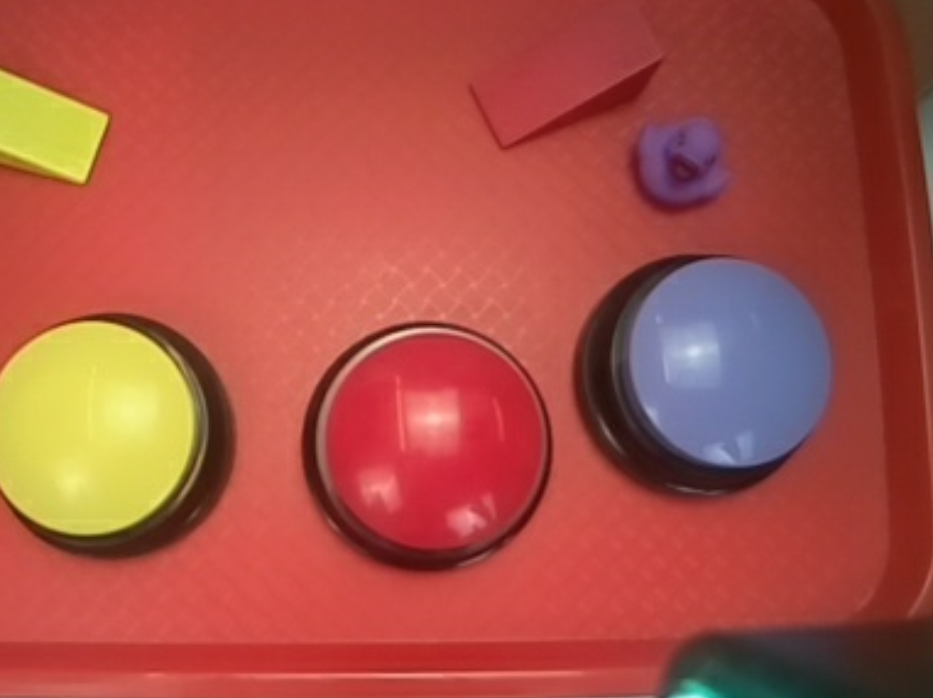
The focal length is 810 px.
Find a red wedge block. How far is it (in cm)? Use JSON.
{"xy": [569, 72], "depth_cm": 30.2}
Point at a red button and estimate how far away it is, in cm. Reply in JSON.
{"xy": [427, 444], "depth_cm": 27.1}
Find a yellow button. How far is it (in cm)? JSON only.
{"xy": [104, 432], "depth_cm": 27.0}
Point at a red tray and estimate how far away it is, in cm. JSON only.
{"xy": [358, 657], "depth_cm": 29.0}
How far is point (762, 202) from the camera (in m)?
0.311
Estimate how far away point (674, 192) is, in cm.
30.0
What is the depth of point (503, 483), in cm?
27.6
